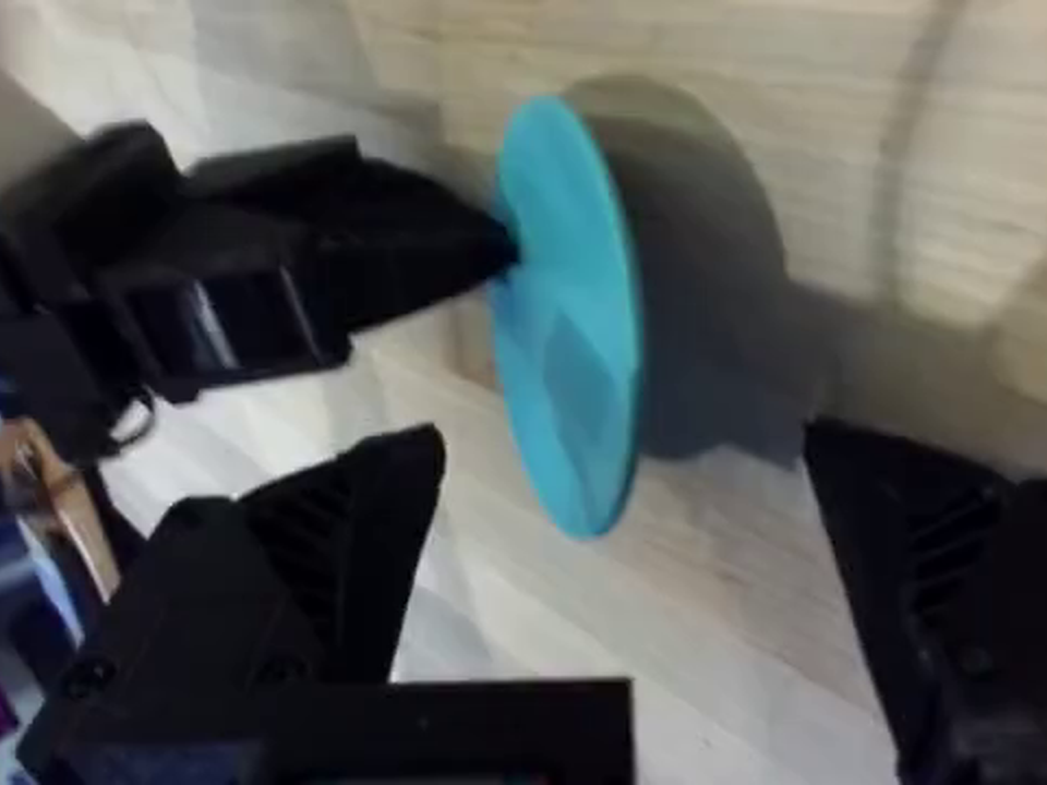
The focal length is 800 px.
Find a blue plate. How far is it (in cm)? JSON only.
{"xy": [568, 302], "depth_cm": 20.2}
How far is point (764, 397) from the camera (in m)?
0.21
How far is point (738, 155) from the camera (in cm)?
18.9
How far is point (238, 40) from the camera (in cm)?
31.2
